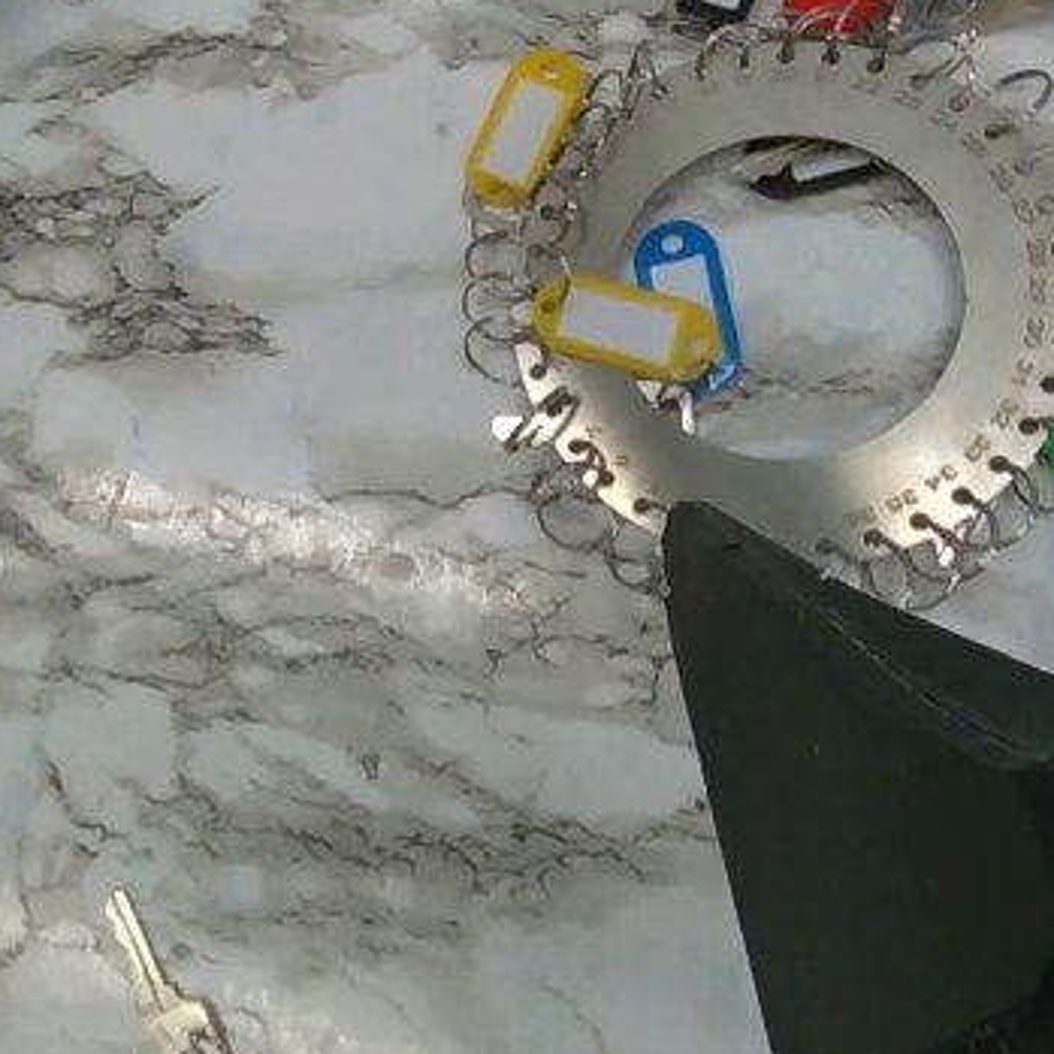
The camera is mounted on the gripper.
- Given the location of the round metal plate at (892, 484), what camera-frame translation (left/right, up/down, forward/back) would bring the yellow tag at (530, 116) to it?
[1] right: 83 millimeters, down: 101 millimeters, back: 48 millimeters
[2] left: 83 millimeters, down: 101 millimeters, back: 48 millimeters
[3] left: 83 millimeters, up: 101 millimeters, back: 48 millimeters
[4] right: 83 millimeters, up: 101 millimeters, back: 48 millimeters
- 1
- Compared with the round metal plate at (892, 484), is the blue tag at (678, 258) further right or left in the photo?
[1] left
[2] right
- 1
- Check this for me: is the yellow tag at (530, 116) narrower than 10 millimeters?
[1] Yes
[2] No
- 2
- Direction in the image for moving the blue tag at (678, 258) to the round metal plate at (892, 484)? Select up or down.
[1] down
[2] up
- 1
